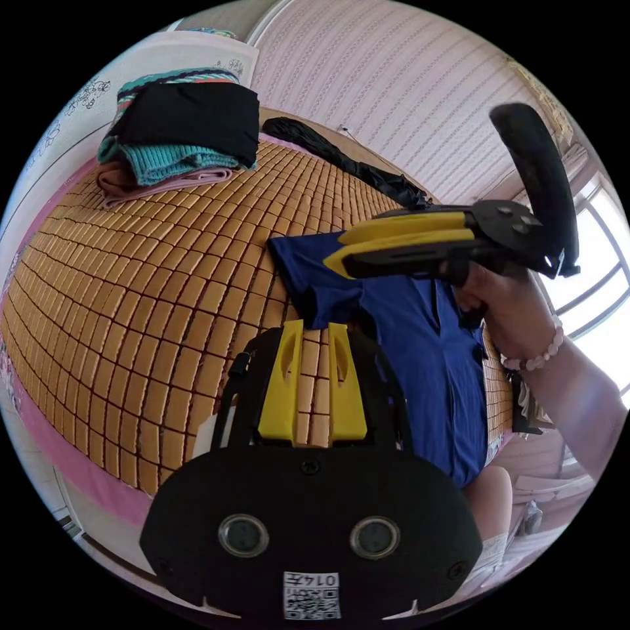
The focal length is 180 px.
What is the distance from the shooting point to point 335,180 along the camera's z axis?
0.458 meters

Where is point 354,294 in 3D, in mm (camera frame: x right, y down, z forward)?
(53, -40, 261)

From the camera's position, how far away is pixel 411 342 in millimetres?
299

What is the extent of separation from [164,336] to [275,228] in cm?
22.3

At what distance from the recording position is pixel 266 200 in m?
0.290

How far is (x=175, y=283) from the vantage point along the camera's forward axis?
174mm

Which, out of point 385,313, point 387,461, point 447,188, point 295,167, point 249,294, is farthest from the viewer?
point 447,188

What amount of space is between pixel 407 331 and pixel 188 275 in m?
0.344

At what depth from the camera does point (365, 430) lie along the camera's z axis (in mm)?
61

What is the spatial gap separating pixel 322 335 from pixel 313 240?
0.163m

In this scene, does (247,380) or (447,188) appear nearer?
(247,380)

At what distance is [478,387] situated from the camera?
1.206 ft

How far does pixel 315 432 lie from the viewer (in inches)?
7.03

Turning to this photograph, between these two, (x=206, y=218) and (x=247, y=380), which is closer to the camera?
(x=247, y=380)

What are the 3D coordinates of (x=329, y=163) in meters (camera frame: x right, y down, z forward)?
(0.041, -0.567, 0.515)

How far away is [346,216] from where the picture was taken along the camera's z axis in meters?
0.377

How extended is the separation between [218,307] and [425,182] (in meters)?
2.072

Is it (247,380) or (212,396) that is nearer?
(247,380)

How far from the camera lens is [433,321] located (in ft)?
1.175

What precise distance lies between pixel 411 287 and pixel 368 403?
0.367 metres

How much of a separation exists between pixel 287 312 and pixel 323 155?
68.3cm

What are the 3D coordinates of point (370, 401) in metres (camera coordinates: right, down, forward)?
(0.022, 0.033, 0.071)

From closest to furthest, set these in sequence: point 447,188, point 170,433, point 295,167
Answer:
point 170,433
point 295,167
point 447,188
